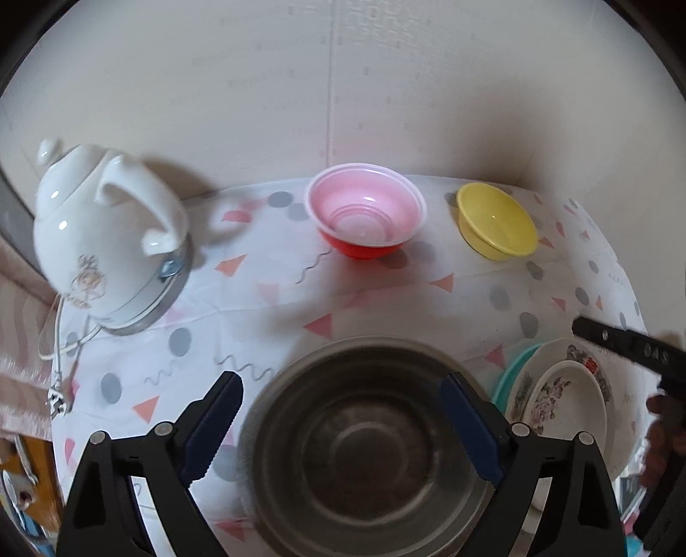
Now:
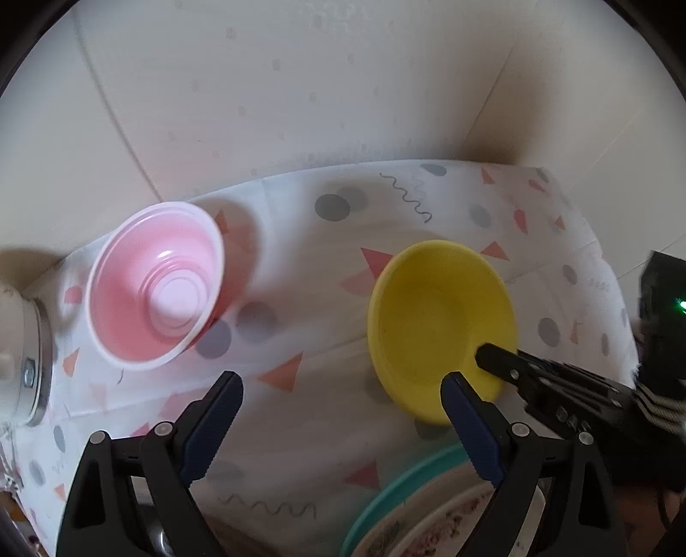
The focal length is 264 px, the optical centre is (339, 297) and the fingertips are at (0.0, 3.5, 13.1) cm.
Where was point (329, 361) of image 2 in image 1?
[469, 281]
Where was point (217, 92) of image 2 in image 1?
[398, 109]
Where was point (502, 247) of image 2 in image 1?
[550, 241]
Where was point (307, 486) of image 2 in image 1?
[463, 358]
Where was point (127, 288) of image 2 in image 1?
[322, 212]
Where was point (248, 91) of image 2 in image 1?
[414, 115]
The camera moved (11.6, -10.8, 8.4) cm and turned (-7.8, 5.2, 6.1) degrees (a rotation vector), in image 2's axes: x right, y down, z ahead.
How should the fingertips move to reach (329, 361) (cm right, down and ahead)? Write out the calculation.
In image 1: (469, 281)
Lens distortion: small
Corrected for the turn = (469, 281) rotated by (7.8, -5.2, -6.1) degrees = (439, 233)
Disparity in y = 233 - 361 = -128 px
Pixels from centre = 233 - 297 = -64 px
Depth = (focal length * move down - pixels from centre * move ahead) / disparity = (264 * (-10.8) - (-64) * 8.4) / (-128) = (-2851.2 - (-537.6)) / (-128) = -2313.6 / (-128) = 18.1 cm
Right of the camera = (x - centre x) * depth / focal length = (329 - 339) * 18.1 / 264 = -0.7 cm
Down from the camera = (y - centre y) * depth / focal length = (361 - 297) * 18.1 / 264 = 4.4 cm
Offset = (right, down, depth) - fingertips = (-0.7, 4.4, 18.1) - (0.0, 3.5, 13.1) = (-0.7, 0.9, 5.0) cm
Is that point where the fingertips would close? no
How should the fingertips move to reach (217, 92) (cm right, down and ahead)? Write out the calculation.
In image 1: (398, 109)
Lens distortion: too large to triangulate
Depth: about 13.9 cm
Right of the camera: about -9.4 cm
Down from the camera: about -15.6 cm
Offset = (right, down, depth) - fingertips = (-9.4, -15.6, 13.9) - (0.0, 3.5, 13.1) = (-9.4, -19.1, 0.8) cm
Is that point where the fingertips would close? no
